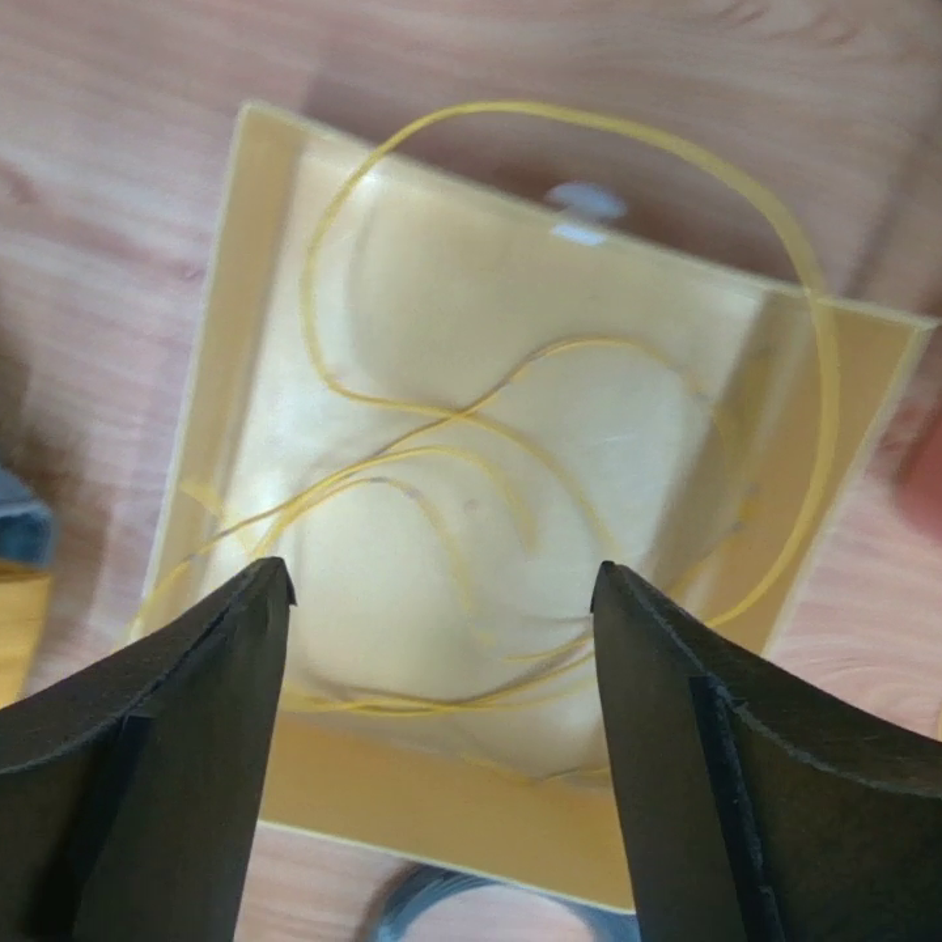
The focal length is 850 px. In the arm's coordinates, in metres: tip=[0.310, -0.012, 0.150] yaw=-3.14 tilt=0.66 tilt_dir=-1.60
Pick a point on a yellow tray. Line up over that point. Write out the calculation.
Yellow tray: pixel (441, 805)
Where the gripper would land: (433, 446)
Gap right in the picture ≈ 0.004 m
Gap up in the picture ≈ -0.120 m
Picture right, in the arm's axes = (cos(yaw), sin(yaw)) = (cos(-3.14), sin(-3.14)) = (-1.000, -0.002)
Picture up, in the arm's axes = (-sin(yaw), cos(yaw)) = (0.002, -1.000)
Move = gap right × picture right + gap up × picture up = 0.004 × (-1.000, -0.002) + (-0.120) × (0.002, -1.000) = (-0.004, 0.120) m
Target = tip + move = (0.310, -0.012) + (-0.004, 0.120) = (0.306, 0.108) m
Distance to move = √((-0.004)² + 0.120²) = 0.120 m
Lined up before the move (within 0.02 m)? 0.120 ≥ 0.02, so no
